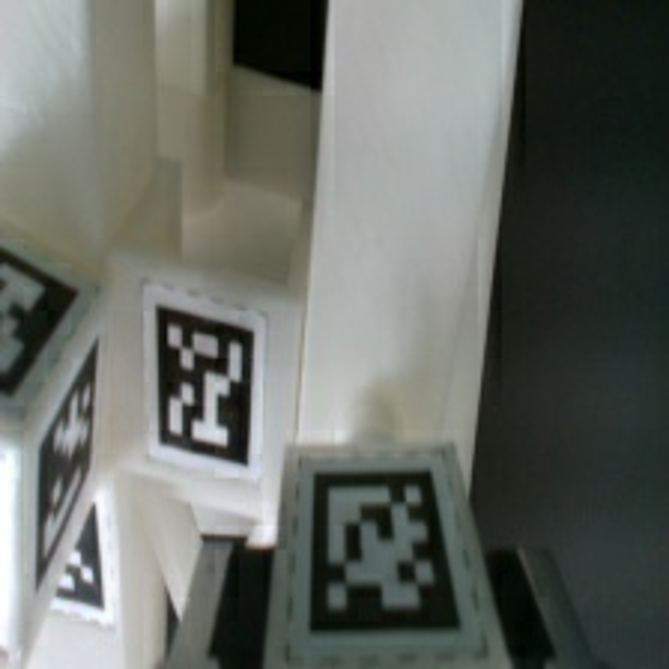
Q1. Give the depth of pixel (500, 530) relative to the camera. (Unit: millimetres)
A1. That's 233 mm.

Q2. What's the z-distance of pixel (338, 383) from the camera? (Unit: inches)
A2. Roughly 3.8 in.

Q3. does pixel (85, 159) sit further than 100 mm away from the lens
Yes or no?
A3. no

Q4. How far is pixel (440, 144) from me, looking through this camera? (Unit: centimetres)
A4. The camera is 8.2 cm from pixel (440, 144).

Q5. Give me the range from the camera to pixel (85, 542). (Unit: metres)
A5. Looks like 0.113 m.

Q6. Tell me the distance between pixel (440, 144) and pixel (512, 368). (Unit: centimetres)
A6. About 14.2 cm apart.

